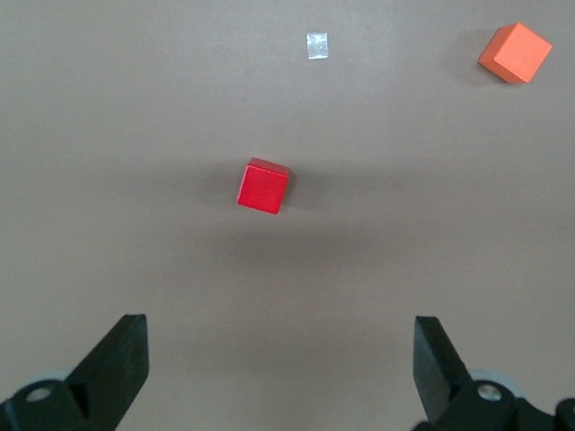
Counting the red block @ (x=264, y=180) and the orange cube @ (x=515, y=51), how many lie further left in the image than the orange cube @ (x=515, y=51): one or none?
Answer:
one
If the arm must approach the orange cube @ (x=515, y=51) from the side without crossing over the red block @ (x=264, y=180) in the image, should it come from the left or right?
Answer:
right
